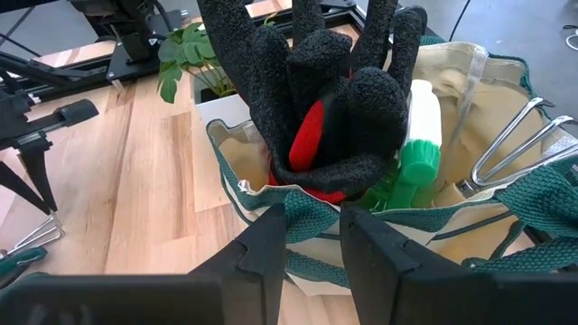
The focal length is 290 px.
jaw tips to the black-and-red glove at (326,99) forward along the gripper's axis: 31 mm
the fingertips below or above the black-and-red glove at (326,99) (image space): below
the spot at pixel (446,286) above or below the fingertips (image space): below
